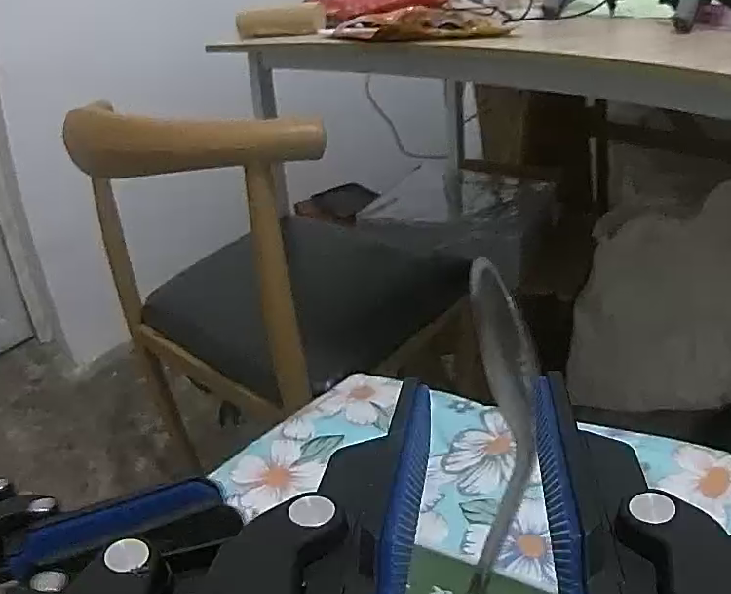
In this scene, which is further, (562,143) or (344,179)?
(344,179)

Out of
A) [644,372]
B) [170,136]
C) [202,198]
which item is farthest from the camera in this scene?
[202,198]

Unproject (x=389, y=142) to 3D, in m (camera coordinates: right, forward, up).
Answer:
(0.066, 1.790, 0.466)

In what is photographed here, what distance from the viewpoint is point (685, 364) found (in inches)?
39.77

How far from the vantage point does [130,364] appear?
4.528 feet

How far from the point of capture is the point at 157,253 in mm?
1420

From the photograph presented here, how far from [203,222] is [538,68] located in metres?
1.09

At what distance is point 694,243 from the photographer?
95.5cm

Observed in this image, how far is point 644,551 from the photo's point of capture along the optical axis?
71 mm

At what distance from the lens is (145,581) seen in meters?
0.07

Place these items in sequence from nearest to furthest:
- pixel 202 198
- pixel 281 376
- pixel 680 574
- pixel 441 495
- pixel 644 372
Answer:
1. pixel 680 574
2. pixel 441 495
3. pixel 281 376
4. pixel 644 372
5. pixel 202 198

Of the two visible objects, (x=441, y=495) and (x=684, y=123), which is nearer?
(x=441, y=495)

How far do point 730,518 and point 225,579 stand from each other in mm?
317

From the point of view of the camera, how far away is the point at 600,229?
957mm

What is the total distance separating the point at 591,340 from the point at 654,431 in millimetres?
229

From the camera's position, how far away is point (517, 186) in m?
1.07

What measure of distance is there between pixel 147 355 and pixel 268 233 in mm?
387

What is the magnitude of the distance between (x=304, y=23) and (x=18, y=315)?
3.821 ft

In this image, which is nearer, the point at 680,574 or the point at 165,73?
the point at 680,574

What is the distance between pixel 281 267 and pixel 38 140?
3.035 ft

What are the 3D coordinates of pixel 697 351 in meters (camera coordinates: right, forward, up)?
(0.614, 1.002, -0.112)

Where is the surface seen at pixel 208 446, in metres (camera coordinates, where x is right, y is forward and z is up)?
(-0.306, 1.099, -0.283)

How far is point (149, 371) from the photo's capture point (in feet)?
2.68
